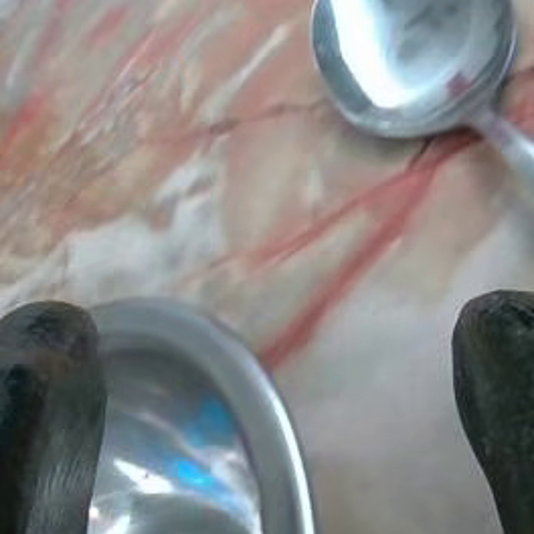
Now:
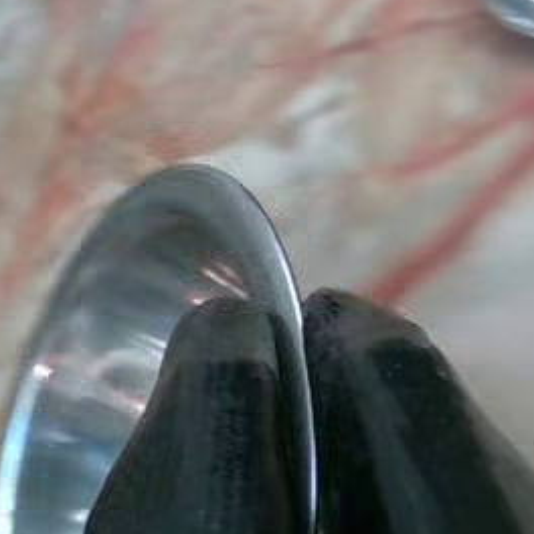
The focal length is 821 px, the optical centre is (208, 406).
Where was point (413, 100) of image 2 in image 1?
[272, 185]
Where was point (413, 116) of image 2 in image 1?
[271, 201]
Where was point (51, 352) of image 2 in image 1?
out of view
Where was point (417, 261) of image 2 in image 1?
[271, 350]
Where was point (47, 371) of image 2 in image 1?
out of view
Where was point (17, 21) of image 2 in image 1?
out of view
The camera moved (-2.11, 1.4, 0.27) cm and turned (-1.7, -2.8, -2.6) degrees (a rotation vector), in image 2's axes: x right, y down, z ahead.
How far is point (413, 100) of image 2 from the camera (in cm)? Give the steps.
Same point in image 1: (272, 185)
Lens distortion: small
Corrected for the turn = (272, 185) rotated by (1.7, 2.8, 2.6) degrees = (324, 162)
Disparity in x = 324 − 413 = -89 px
Pixels from centre = 324 − 208 = 116 px
Depth = (focal length × move right − pixels from centre × move ahead) ÷ disparity = (821 × (-2.11) − 116 × 0.27) ÷ (-89) = (-1732.31 − 31.32) ÷ (-89) = -1763.63 ÷ (-89) = 19.8 cm
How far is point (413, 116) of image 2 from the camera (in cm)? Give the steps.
Same point in image 1: (271, 201)
Lens distortion: small
Corrected for the turn = (271, 201) rotated by (1.7, 2.8, 2.6) degrees = (322, 178)
Disparity in x = 322 − 413 = -91 px
Pixels from centre = 322 − 208 = 114 px
Depth = (focal length × move right − pixels from centre × move ahead) ÷ disparity = (821 × (-2.11) − 114 × 0.27) ÷ (-91) = (-1732.31 − 30.78) ÷ (-91) = -1763.09 ÷ (-91) = 19.4 cm
